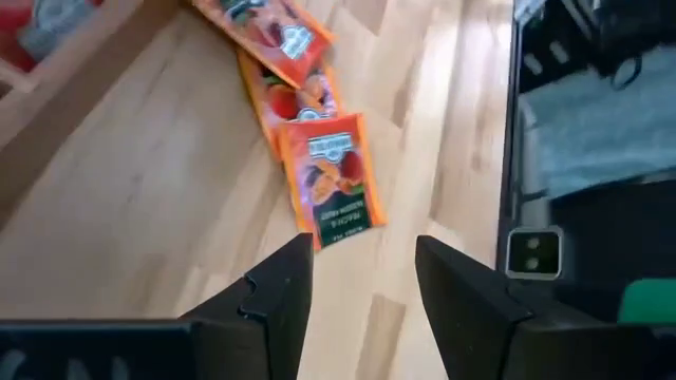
- Tell me the distance from the viewpoint to the spot at [512, 283]. No need to be exact. Reply in plain English.
- Looking through the camera, the spot at [512, 283] is about 7 centimetres away.
- Figure out whether the spot at [333, 139] or the spot at [530, 357] is nearer the camera. Reply in plain English.
- Out of the spot at [530, 357] and the spot at [333, 139], closest to the camera is the spot at [530, 357].
- what depth is the spot at [36, 82] at
No need to be exact. Reply in plain English.
- Along the camera's viewing axis, the spot at [36, 82] is 10 centimetres out.
- Work out how far the spot at [236, 145] is from the camera's viewpoint. No need to be exact. Reply in plain English.
- The z-distance from the camera to the spot at [236, 145] is 19 centimetres.
- Please tell me the depth of the spot at [256, 91] as seen from the camera. No need to be exact. Reply in plain English.
- The estimated depth of the spot at [256, 91] from the camera is 20 centimetres.
